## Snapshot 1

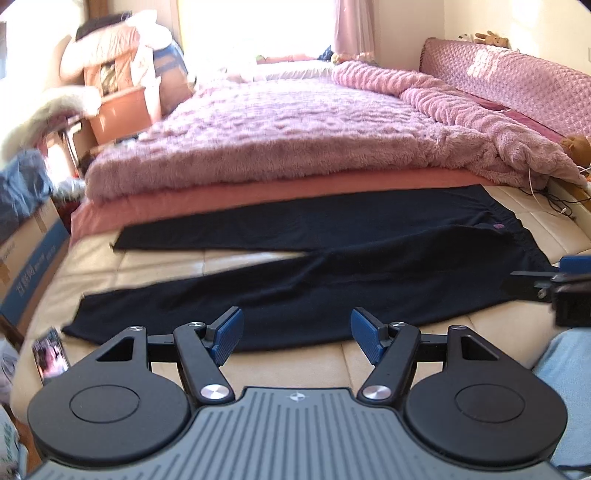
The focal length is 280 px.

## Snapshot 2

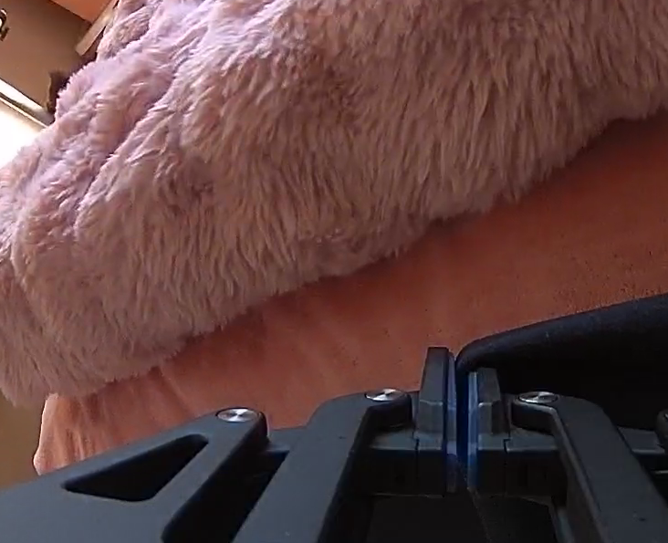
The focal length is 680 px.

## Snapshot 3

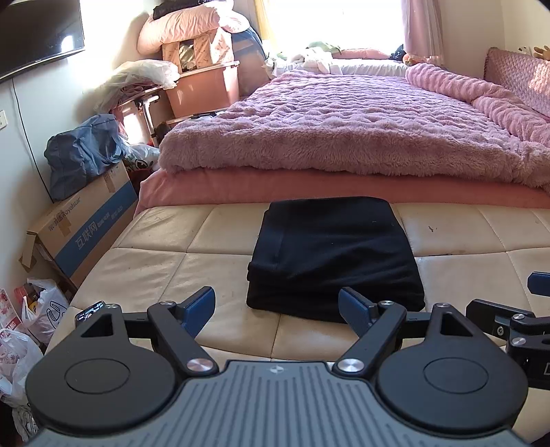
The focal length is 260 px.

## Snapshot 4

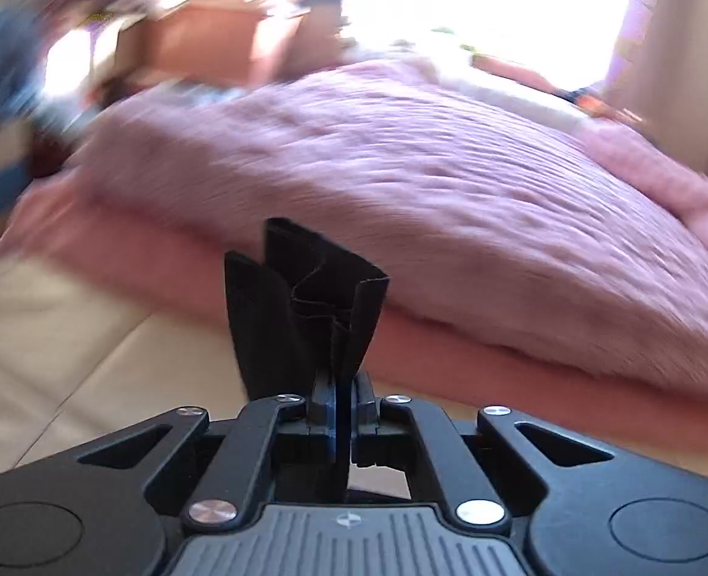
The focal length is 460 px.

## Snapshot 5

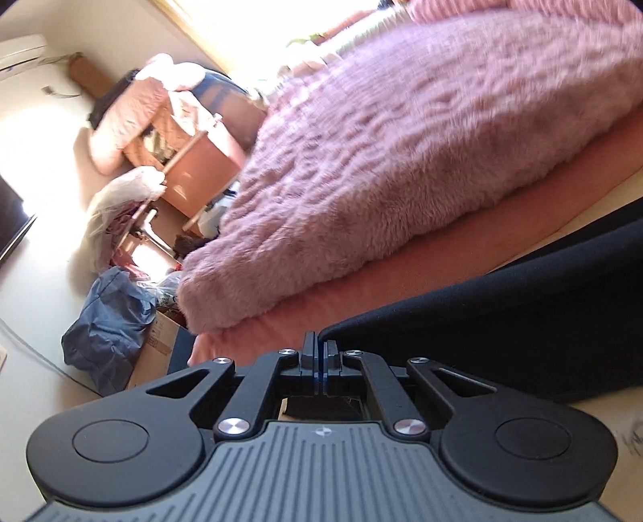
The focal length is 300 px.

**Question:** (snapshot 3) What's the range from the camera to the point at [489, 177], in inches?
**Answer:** About 17.5 inches

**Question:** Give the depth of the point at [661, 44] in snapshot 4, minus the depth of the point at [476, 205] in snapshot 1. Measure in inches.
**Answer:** 40.0 inches

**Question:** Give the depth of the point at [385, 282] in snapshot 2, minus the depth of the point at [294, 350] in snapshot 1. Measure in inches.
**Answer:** -2.8 inches

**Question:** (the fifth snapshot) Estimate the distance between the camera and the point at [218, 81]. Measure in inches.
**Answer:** About 60.7 inches

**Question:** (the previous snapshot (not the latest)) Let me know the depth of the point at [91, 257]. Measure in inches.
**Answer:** About 17.7 inches

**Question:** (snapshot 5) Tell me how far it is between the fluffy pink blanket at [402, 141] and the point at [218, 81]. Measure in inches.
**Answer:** About 68.6 inches

